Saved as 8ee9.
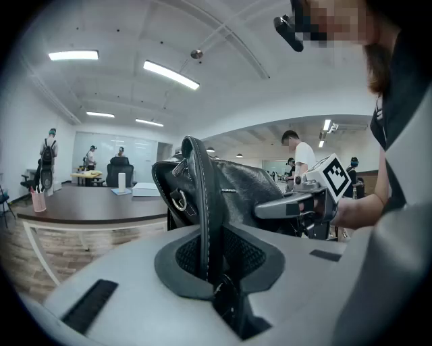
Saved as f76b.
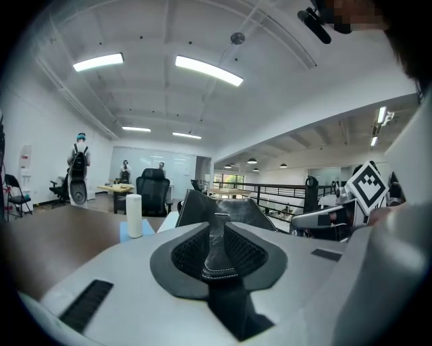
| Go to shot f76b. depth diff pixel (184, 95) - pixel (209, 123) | -1.8 metres |
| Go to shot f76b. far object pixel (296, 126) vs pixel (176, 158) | pixel (176, 158) |
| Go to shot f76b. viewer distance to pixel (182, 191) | 5.0 metres |
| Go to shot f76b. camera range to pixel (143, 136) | 4.4 metres |
